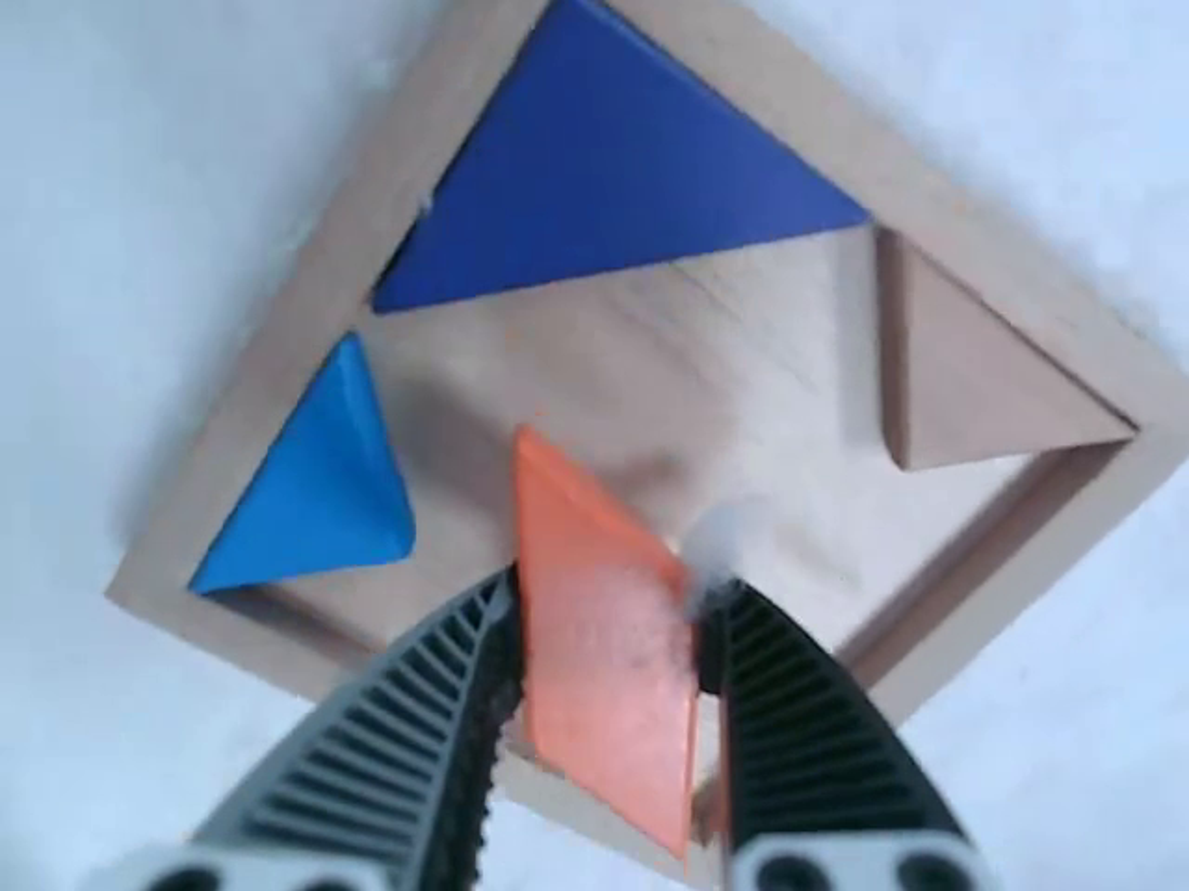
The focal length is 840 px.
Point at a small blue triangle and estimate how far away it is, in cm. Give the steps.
Position in the image: (318, 474)
Endpoints: (265, 457), (412, 545)
Span in pixels = sqrt((412 - 265)^2 + (545 - 457)^2) = 171 px
Real span: about 2.5 cm
Distance = focal length * real span / span in pixels = 840 * 2.5 / 171 = 12.3 cm
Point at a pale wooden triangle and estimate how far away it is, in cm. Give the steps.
Position in the image: (957, 362)
Endpoints: (898, 464), (1010, 326)
Span in pixels = sqrt((1010 - 898)^2 + (464 - 326)^2) = 178 px
Real span: about 2.5 cm
Distance = focal length * real span / span in pixels = 840 * 2.5 / 178 = 11.8 cm
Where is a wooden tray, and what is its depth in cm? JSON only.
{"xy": [318, 316], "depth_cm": 11.6}
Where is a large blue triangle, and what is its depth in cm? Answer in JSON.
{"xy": [614, 167], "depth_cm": 10.9}
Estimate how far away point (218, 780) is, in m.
0.155
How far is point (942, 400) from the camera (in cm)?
12.6
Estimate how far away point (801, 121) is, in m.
0.109
